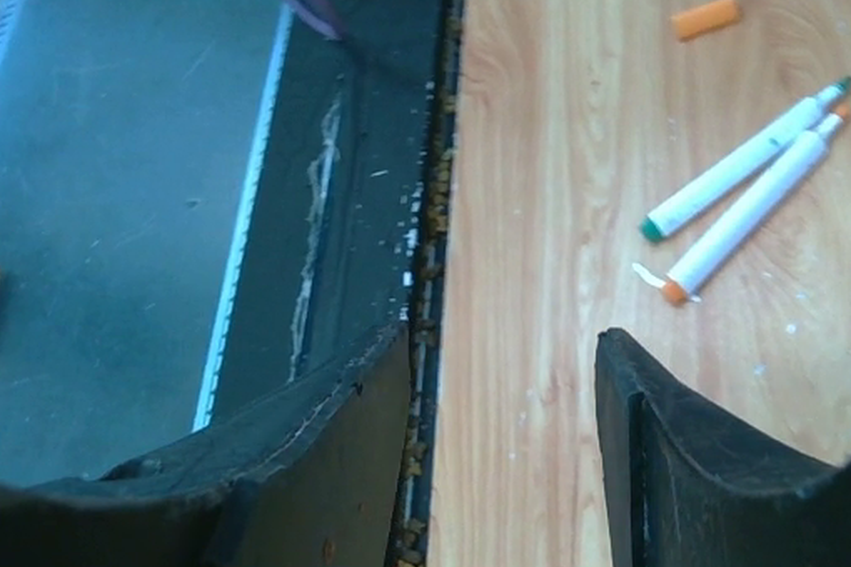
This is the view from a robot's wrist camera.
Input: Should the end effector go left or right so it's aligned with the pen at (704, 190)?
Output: Right
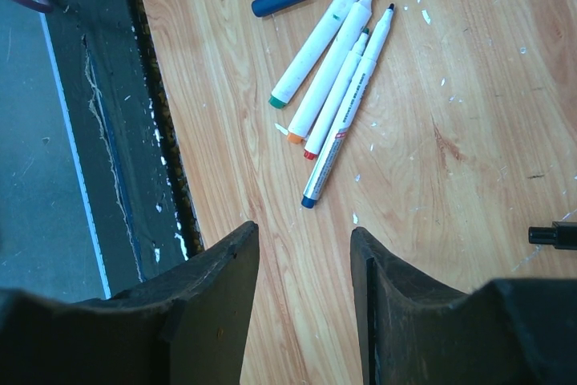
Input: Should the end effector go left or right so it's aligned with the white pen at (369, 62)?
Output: Right
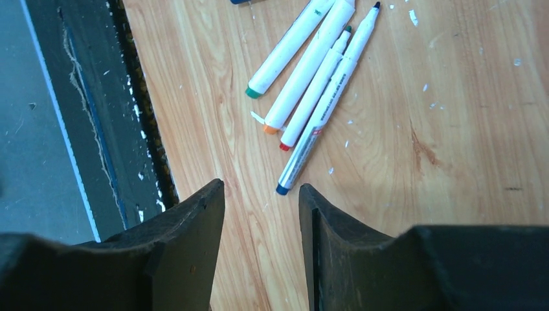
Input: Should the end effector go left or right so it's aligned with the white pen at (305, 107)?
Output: Right
